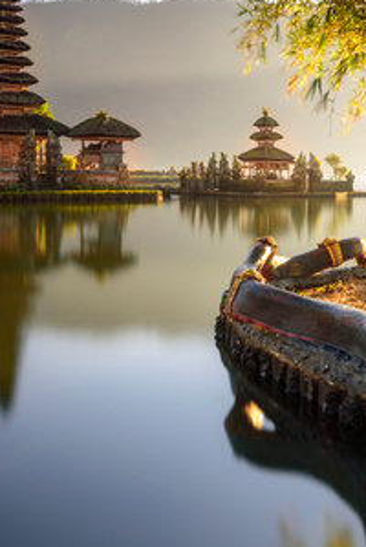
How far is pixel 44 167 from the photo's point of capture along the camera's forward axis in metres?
29.1

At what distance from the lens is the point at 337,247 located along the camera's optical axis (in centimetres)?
760

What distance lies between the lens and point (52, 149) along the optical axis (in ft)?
94.8

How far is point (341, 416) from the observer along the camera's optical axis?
459 centimetres

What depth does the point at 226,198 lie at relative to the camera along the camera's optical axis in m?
36.3

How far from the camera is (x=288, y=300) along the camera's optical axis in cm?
541

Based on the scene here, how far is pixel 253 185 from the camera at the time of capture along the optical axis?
38.0 meters

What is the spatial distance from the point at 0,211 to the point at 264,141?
22.0 metres

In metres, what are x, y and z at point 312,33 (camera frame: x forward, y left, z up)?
(6.13, -1.26, 2.35)

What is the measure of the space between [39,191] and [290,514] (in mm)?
25270

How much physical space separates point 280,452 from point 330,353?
0.87 metres

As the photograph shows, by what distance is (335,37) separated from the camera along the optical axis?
6250mm

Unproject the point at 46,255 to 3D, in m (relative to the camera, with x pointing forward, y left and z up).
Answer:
(13.55, 2.81, 0.43)

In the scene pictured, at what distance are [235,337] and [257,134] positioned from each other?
36030 millimetres

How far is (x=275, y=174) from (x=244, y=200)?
632cm

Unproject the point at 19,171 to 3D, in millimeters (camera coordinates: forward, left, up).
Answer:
(28333, 7158, 4576)

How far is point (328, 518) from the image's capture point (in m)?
3.59

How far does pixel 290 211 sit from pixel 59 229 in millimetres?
12241
